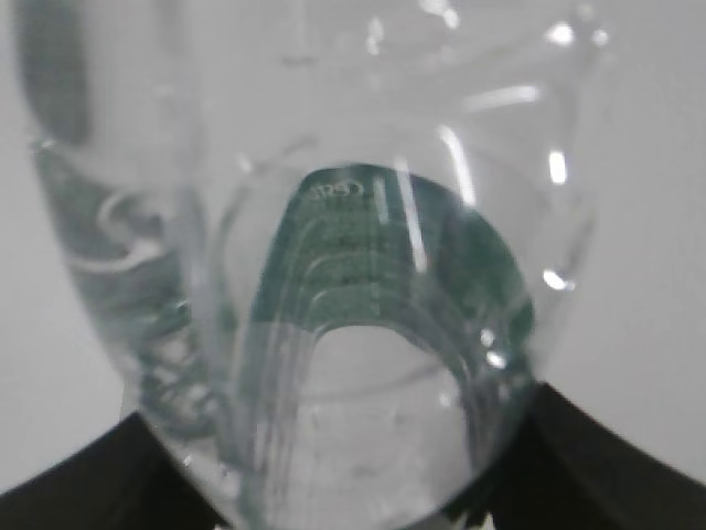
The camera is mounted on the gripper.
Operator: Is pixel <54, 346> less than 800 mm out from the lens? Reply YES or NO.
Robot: YES
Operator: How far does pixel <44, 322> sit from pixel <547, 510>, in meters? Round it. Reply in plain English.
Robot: The direct distance between pixel <547, 510> and pixel <44, 322> works out to 0.38 m.
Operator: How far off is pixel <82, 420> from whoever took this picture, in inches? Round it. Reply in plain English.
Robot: The camera is separated from pixel <82, 420> by 17 in.
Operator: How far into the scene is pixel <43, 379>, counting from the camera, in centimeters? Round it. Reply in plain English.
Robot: In camera coordinates, pixel <43, 379> has a depth of 37 cm.
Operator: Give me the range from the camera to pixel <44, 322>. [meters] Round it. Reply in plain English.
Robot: Seen from the camera, pixel <44, 322> lies at a depth of 0.37 m.
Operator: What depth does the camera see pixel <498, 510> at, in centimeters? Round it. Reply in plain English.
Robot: Seen from the camera, pixel <498, 510> lies at a depth of 10 cm.
